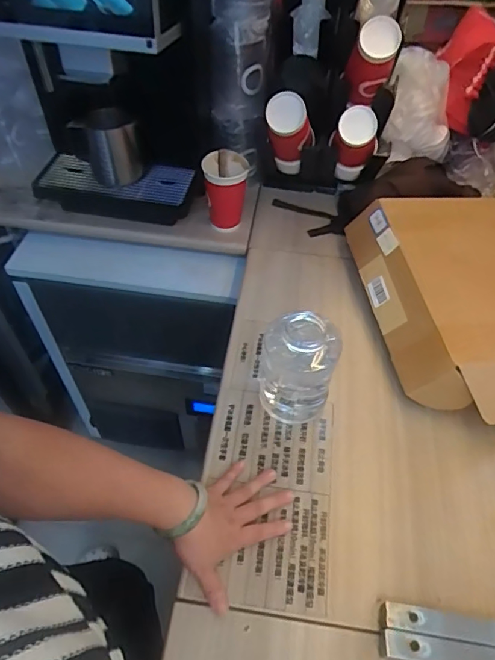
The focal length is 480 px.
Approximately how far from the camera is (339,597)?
1.792 feet

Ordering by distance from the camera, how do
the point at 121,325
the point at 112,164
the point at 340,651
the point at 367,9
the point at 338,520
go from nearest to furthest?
1. the point at 340,651
2. the point at 338,520
3. the point at 367,9
4. the point at 112,164
5. the point at 121,325

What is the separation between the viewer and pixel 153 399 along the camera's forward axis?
52.66 inches

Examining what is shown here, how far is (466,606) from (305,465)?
24.0 centimetres

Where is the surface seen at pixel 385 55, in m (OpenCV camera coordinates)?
(0.211, -0.420, 0.731)

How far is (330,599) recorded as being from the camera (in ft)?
1.787

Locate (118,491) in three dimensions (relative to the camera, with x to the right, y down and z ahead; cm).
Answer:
(-12.6, 15.9, 47.0)

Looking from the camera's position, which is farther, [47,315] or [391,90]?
[47,315]

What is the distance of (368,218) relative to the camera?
844 mm

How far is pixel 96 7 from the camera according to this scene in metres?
0.684

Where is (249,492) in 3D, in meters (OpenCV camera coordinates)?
(0.002, 0.205, 0.604)

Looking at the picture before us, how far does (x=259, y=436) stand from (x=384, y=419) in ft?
0.613

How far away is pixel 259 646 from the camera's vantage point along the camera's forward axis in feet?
1.699

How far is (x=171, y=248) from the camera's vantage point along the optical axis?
96.8 centimetres

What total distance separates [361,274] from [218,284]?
269mm

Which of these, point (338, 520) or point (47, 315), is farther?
point (47, 315)

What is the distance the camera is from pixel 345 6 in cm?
84.3

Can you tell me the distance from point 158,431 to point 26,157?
2.544 feet

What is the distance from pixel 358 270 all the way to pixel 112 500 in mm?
557

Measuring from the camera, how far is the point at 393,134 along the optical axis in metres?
0.902

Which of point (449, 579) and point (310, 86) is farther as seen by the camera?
point (310, 86)

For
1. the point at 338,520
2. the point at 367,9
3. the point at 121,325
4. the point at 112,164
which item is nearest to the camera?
the point at 338,520

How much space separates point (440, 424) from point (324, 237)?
1.376 feet
